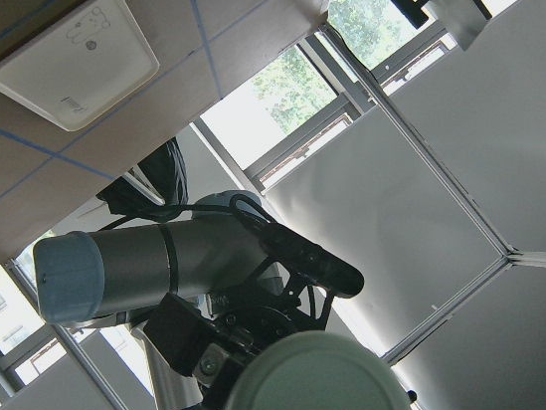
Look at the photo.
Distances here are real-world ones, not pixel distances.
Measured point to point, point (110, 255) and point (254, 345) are 17.9 centimeters apart.
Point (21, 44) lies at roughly 63.2 centimeters from the camera.
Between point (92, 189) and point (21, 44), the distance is 74.0 centimeters.
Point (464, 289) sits 130.4 centimeters from the camera.
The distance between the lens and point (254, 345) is 27.2 centimeters.
